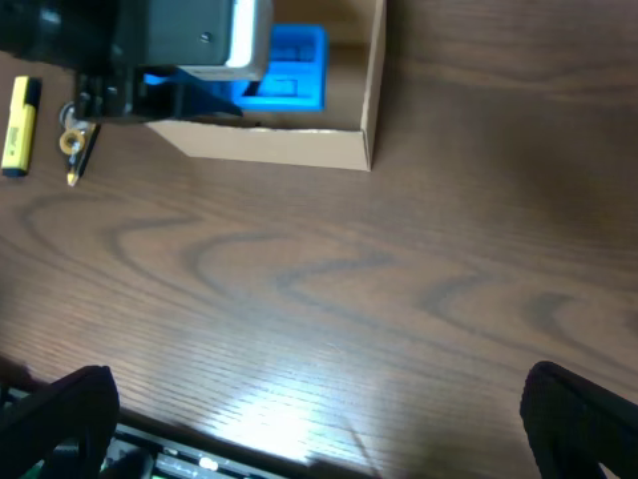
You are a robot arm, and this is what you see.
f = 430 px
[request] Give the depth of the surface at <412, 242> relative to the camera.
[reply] 15.9 inches
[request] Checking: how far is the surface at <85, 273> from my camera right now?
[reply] 17.7 inches
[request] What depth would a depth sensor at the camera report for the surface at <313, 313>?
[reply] 16.0 inches
